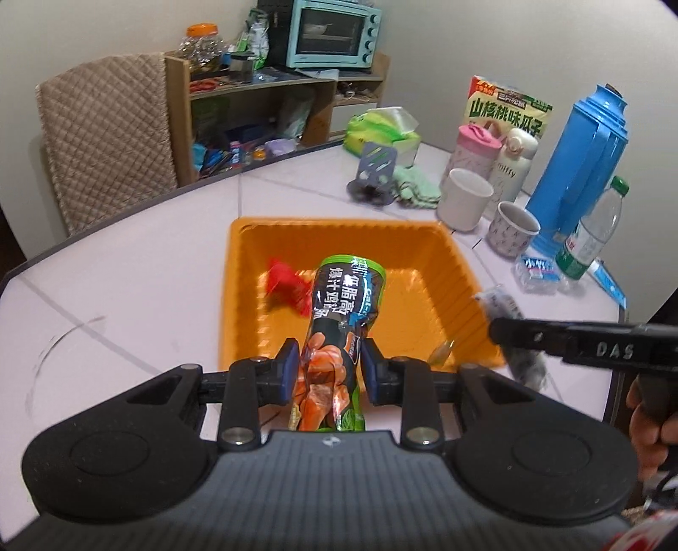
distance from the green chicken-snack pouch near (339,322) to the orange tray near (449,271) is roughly 10.4 inches
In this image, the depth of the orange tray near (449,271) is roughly 14.7 inches.
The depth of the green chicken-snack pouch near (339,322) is 6.0 inches.
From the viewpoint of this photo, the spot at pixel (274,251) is 14.9 inches away.
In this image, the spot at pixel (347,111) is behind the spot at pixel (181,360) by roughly 36.5 inches.
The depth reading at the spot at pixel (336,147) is 27.2 inches.
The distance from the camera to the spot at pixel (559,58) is 27.2 inches.
